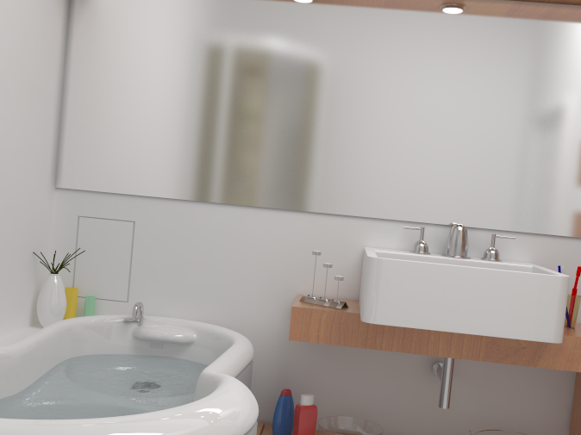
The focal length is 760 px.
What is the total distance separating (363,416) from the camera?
306cm

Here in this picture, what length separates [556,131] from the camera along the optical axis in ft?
9.74

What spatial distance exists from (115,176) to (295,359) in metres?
1.04

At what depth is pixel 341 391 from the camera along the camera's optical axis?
3060 millimetres

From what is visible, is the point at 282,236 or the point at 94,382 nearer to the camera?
the point at 94,382

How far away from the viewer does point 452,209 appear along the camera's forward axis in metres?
3.00

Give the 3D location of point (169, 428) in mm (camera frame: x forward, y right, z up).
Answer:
(1431, -229, -398)

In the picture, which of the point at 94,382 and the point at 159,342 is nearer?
the point at 94,382

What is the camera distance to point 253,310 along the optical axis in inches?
121

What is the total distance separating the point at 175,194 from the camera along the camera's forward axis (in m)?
3.08

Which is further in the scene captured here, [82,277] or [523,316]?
[82,277]

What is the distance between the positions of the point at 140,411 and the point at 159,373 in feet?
1.53

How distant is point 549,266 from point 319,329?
3.19 feet

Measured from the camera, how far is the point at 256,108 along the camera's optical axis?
10.0 ft

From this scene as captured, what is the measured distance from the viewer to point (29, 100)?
2.81 m

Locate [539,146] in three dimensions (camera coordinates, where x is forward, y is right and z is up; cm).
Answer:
(298, 96, 28)

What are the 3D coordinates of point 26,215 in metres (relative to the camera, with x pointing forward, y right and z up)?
(2.87, -0.99, 0.01)

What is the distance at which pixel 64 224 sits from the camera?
313 cm

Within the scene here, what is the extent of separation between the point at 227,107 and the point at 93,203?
0.68 meters

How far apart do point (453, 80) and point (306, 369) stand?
1281 mm

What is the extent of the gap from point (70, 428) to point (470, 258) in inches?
75.2
